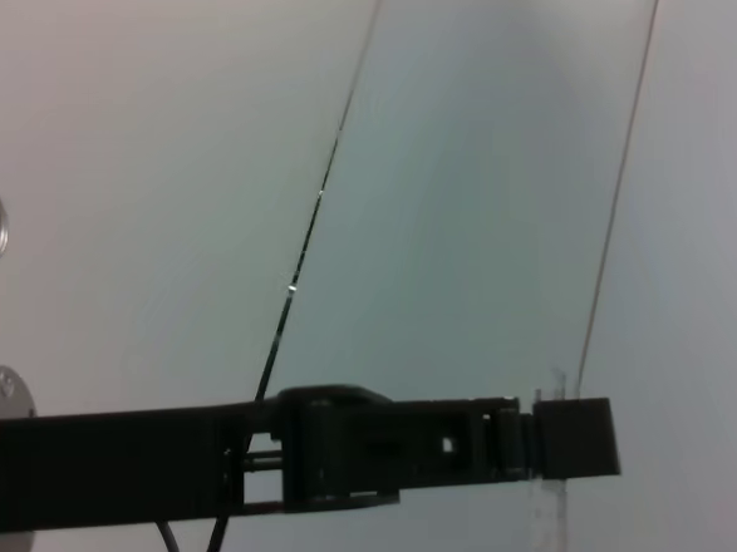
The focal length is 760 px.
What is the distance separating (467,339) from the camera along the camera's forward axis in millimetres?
603

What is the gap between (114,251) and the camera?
2.413 ft

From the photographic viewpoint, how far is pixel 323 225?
0.828 metres

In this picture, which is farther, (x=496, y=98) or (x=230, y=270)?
(x=230, y=270)

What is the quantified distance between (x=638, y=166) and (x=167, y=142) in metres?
0.460

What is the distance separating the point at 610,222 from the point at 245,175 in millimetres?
416

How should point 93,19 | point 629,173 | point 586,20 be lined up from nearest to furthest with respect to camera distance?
point 629,173 → point 586,20 → point 93,19

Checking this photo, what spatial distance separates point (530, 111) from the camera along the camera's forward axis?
64.3cm

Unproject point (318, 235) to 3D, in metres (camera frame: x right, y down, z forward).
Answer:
(-0.055, -0.045, 0.830)

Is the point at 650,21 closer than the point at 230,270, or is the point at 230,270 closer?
the point at 650,21

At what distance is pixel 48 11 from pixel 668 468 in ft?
2.123

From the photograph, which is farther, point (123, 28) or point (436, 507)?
point (123, 28)

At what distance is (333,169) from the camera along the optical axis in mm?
847

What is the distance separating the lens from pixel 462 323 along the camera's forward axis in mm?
615

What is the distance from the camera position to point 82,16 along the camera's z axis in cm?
72.9

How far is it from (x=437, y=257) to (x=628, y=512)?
0.283 meters

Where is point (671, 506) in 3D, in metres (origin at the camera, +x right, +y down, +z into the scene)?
(0.171, 0.131, 0.431)

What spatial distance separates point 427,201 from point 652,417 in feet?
1.027

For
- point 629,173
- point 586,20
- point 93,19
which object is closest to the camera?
point 629,173

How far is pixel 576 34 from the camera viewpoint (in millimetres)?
635

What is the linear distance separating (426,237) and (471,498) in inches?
9.57

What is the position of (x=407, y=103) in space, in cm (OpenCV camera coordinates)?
(4.0, -17.9, 78.8)

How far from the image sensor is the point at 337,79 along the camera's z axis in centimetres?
87.6
